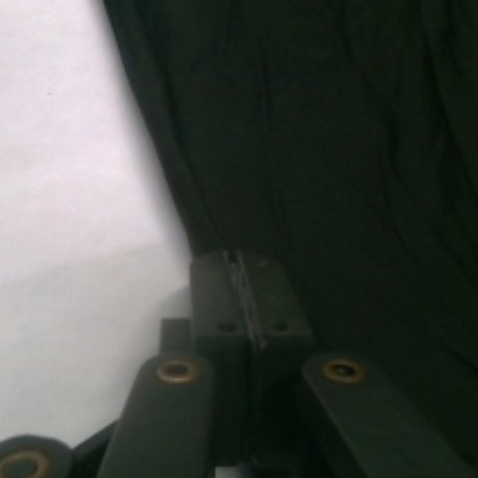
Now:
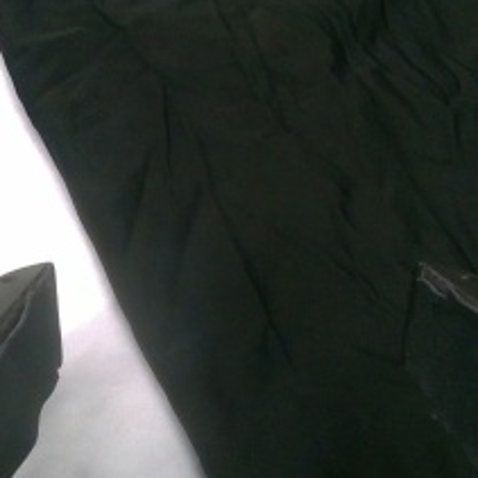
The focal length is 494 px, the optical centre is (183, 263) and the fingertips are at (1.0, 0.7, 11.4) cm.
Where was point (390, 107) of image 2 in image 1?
[448, 71]
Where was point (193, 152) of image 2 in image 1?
[254, 53]
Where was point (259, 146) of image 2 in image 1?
[320, 67]
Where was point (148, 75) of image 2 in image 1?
out of view
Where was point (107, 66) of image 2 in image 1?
out of view
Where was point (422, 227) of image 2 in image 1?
[456, 195]
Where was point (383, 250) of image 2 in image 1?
[418, 205]
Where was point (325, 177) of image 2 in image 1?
[377, 118]
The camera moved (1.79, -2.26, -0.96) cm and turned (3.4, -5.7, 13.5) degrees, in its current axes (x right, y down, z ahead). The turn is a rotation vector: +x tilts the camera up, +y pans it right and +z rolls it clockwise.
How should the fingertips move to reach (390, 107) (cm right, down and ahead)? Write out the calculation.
Same point in image 1: (448, 71)
Lens distortion: small
Without the rotation = (448, 71) rotated by (-3.4, 5.7, -13.5) degrees = (455, 31)
Shift in y = 31 - 107 = -76 px
Pixels from centre = 31 - 263 = -232 px
Depth = (focal length * move down - pixels from centre * move ahead) / shift = (494 * (-2.26) - (-232) * (-0.96)) / (-76) = (-1116.44 - 222.72) / (-76) = -1339.16 / (-76) = 17.6 cm
Right of the camera = (x - centre x) * depth / focal length = (390 - 183) * 17.6 / 494 = 7.4 cm
Down from the camera = (y - centre y) * depth / focal length = (107 - 263) * 17.6 / 494 = -5.6 cm
Offset = (right, down, depth) - fingertips = (7.4, -5.6, 17.6) - (1.0, 0.7, 11.4) = (6.4, -6.3, 6.2) cm
Is that point where the fingertips would close? no
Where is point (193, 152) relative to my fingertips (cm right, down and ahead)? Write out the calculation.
Same point in image 1: (254, 53)
Lens distortion: small
Without the rotation = (254, 53) rotated by (-3.4, 5.7, -13.5) degrees = (255, 68)
Shift in y = 68 - 152 = -84 px
Pixels from centre = 68 - 263 = -195 px
Depth = (focal length * move down - pixels from centre * move ahead) / shift = (494 * (-2.26) - (-195) * (-0.96)) / (-84) = (-1116.44 - 187.2) / (-84) = -1303.64 / (-84) = 15.5 cm
Right of the camera = (x - centre x) * depth / focal length = (193 - 183) * 15.5 / 494 = 0.3 cm
Down from the camera = (y - centre y) * depth / focal length = (152 - 263) * 15.5 / 494 = -3.5 cm
Offset = (right, down, depth) - fingertips = (0.3, -3.5, 15.5) - (1.0, 0.7, 11.4) = (-0.7, -4.2, 4.1) cm
Is that point where the fingertips would close? no
